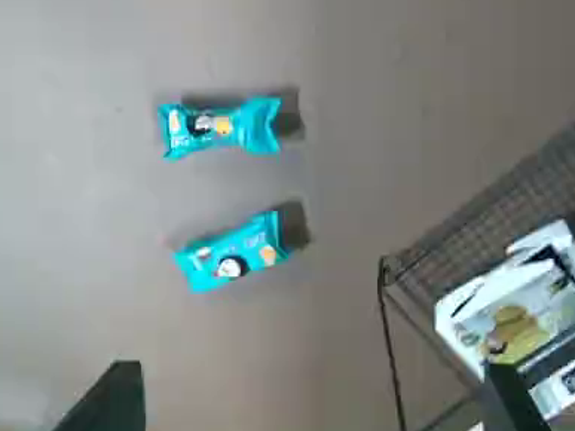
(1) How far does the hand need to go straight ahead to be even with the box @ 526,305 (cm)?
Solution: 37.1 cm
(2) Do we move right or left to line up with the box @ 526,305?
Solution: right
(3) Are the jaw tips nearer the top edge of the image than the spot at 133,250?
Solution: no
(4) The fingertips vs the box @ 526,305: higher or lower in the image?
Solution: lower
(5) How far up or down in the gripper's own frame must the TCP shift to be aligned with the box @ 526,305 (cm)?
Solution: 11.9 cm down
